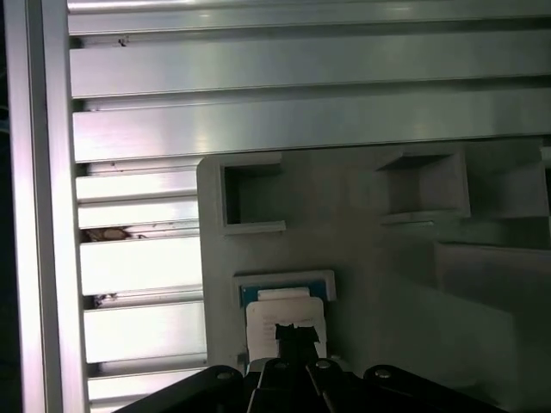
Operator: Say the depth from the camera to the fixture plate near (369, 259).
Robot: 20.5 cm.
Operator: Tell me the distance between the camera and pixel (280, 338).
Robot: 16.0 cm.
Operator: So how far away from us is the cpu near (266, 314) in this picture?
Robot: 18.5 cm.
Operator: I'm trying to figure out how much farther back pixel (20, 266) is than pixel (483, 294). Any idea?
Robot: 2.9 cm.
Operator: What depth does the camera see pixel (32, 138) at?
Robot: 20.3 cm.
